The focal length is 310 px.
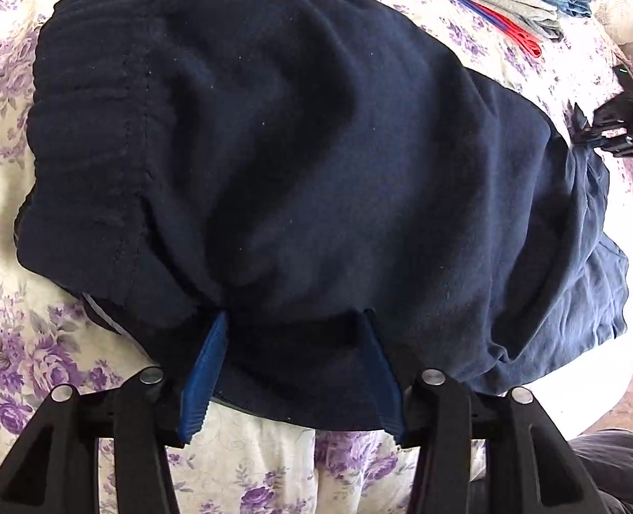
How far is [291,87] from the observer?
11.9 centimetres

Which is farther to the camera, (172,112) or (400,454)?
(400,454)

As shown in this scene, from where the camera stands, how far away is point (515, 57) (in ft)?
1.002

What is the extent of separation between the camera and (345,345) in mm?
128

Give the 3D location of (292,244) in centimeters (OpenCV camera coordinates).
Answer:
(-0.9, -0.5, 11.6)

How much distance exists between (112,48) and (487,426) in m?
0.195

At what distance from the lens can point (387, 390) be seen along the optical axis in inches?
3.22

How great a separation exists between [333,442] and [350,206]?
0.399 feet

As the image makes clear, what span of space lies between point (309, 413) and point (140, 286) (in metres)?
0.094

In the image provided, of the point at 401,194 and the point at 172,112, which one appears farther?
the point at 401,194

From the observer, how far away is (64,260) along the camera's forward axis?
9.7 cm

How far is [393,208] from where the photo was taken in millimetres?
137

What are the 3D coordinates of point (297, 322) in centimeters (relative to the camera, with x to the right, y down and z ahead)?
(-0.7, 2.7, 12.6)

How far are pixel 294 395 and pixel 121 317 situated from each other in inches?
3.22

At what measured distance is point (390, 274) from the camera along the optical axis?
139mm

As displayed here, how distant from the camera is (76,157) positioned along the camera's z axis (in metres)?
0.095

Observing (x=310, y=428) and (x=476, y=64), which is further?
(x=476, y=64)

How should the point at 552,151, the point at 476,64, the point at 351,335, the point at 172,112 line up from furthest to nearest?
the point at 476,64
the point at 552,151
the point at 351,335
the point at 172,112

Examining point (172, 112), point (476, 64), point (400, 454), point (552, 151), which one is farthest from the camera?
point (476, 64)

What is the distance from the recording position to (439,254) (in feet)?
0.462

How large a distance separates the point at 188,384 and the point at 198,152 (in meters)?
0.082

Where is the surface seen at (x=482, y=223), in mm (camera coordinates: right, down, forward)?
(85, -16, 144)

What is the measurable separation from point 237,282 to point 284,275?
0.018 meters
